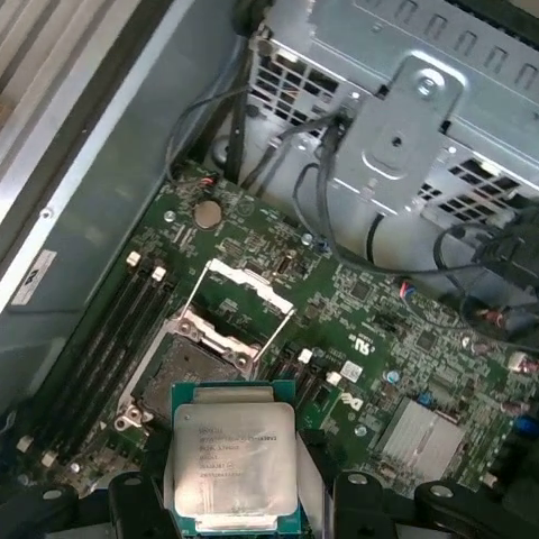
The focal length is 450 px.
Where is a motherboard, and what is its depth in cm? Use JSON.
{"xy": [221, 291], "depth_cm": 32.1}
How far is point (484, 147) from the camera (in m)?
0.244
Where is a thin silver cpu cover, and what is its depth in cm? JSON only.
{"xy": [234, 449], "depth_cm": 15.5}
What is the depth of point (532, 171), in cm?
24.3
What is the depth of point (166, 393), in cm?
31.4
